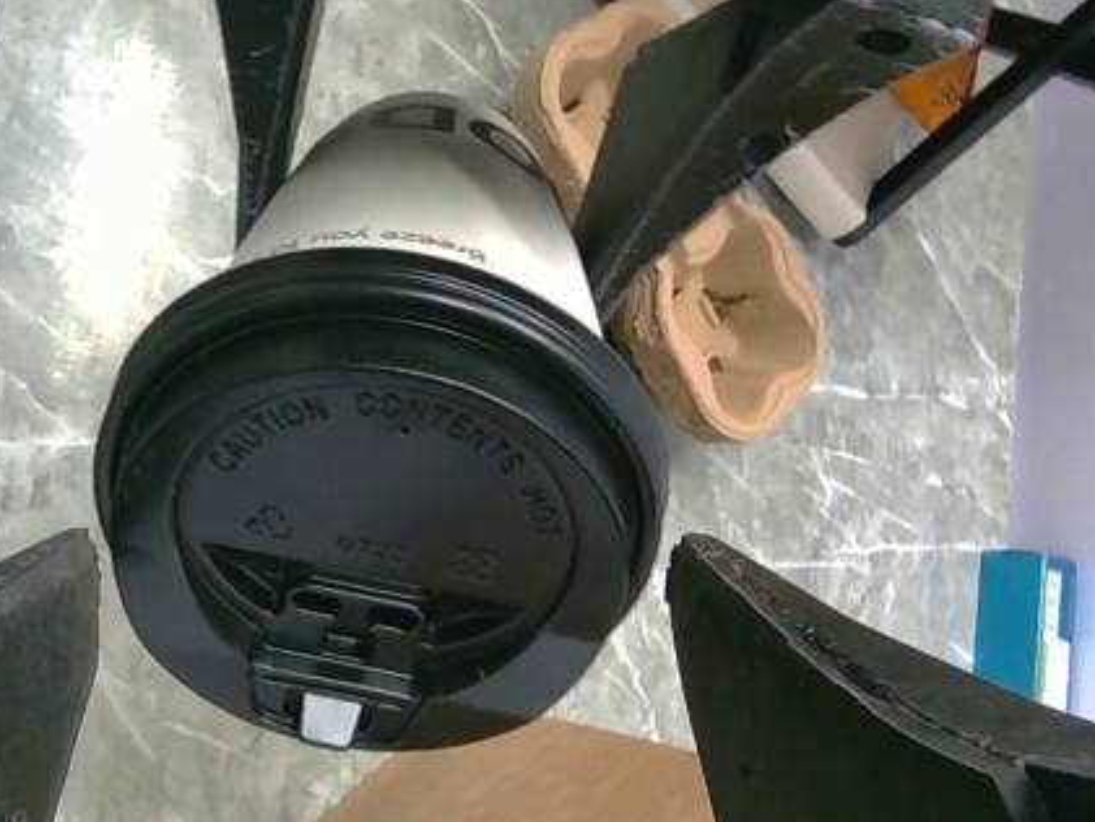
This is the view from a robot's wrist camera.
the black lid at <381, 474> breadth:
8.2 centimetres
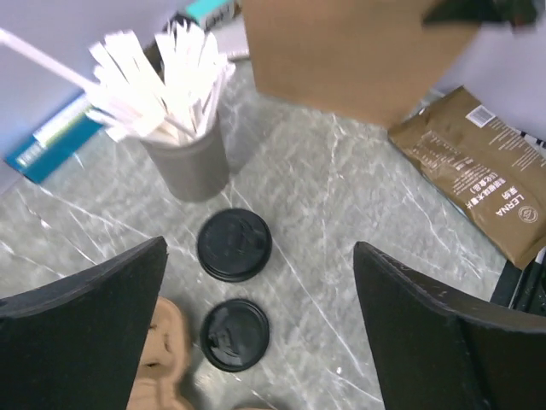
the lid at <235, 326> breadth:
9.1 centimetres
